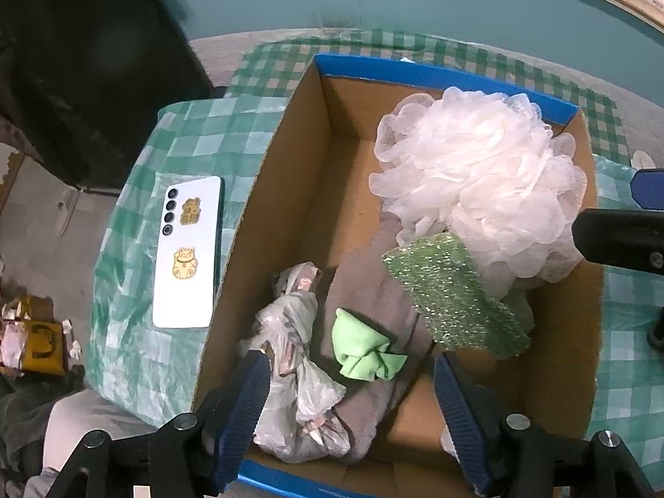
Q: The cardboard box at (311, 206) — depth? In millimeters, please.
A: approx. 309mm
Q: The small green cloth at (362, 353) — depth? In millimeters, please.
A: approx. 218mm
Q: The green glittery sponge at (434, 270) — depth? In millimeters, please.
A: approx. 192mm
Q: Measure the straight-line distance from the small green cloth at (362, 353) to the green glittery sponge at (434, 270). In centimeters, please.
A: approx. 7.4cm
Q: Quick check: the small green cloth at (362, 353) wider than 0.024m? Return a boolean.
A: true
